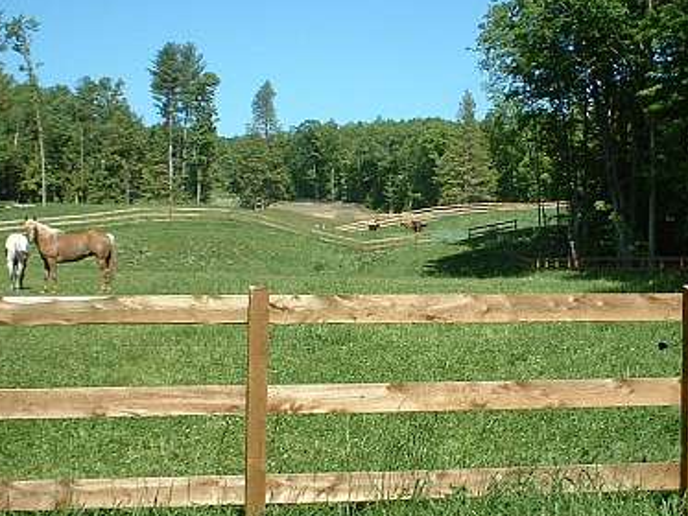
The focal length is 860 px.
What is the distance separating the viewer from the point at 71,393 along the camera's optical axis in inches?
203

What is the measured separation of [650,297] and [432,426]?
11.7 ft

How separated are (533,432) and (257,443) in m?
3.88

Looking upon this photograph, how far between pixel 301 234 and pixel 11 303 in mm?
63350

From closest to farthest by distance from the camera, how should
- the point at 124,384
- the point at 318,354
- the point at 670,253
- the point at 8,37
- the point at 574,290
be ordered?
the point at 124,384 < the point at 318,354 < the point at 574,290 < the point at 670,253 < the point at 8,37

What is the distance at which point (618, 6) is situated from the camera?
36147 mm

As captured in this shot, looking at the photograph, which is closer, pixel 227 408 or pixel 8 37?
pixel 227 408

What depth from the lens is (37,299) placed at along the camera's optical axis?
5363 mm

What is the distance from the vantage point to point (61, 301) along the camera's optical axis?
17.7 ft

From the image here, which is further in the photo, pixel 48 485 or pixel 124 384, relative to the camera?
pixel 124 384

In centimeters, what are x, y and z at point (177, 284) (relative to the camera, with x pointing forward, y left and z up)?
(2821, 531, -86)

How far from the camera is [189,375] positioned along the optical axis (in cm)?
1214

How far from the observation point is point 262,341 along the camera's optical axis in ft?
17.2

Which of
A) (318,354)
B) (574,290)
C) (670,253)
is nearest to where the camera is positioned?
(318,354)

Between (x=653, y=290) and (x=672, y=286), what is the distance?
1.75m

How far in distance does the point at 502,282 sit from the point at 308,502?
26.1 meters

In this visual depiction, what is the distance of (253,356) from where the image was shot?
207 inches

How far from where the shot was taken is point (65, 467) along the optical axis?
7509 mm

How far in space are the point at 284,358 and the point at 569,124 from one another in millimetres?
36314

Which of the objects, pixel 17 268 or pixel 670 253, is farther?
pixel 670 253

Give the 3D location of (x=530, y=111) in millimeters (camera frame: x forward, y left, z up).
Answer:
(43135, -9448, 7434)

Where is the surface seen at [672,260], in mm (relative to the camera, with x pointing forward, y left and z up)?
(36204, -14117, -124)

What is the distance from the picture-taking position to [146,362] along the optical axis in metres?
13.3
